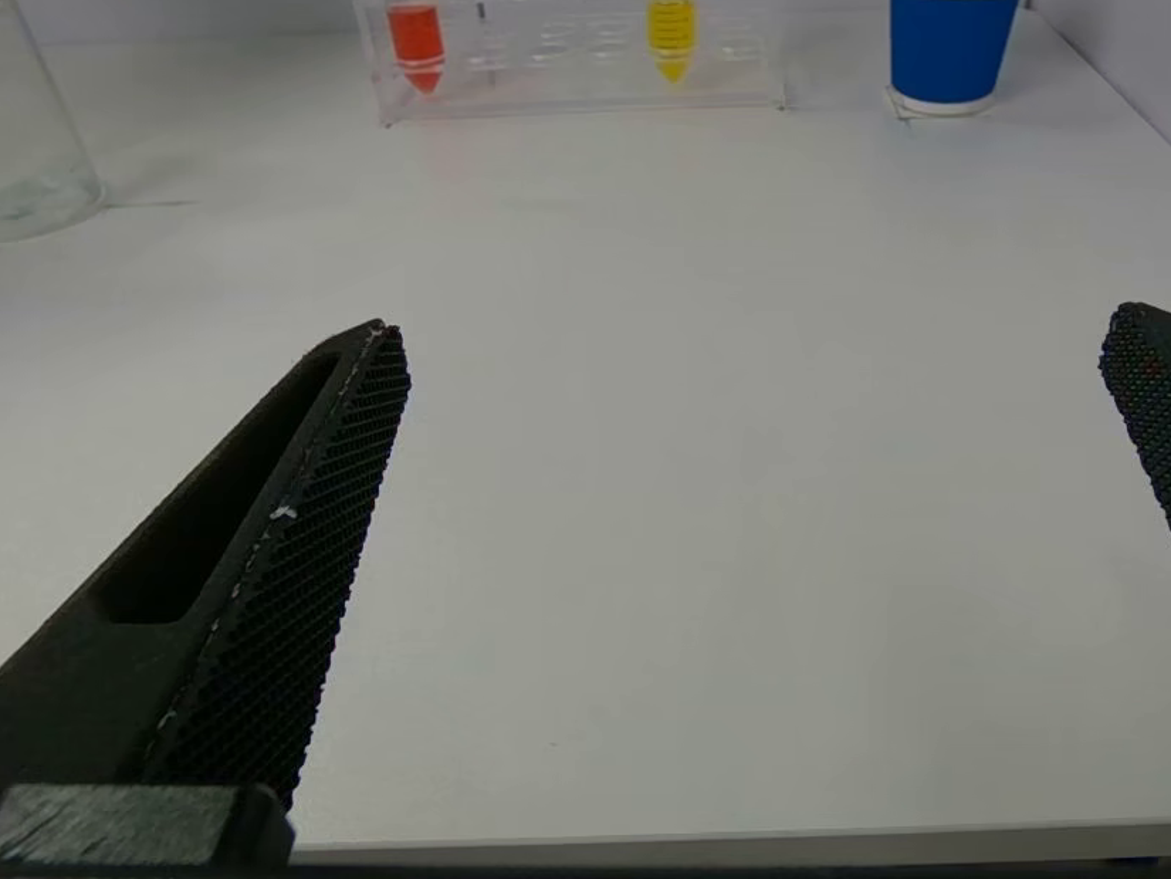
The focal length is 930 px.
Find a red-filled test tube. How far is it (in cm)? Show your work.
Pixel: (415, 29)
Endpoints: (410, 3), (427, 94)
Size in the image = sqrt((427 - 410)**2 + (94 - 3)**2) = 93 px
Real size ~ 4.9 cm
Depth = focal length * real size / size in the image = 930 * 4.9 / 93 = 49.0 cm
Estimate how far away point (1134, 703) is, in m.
0.231
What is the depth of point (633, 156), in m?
0.488
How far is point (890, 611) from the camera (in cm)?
25.6
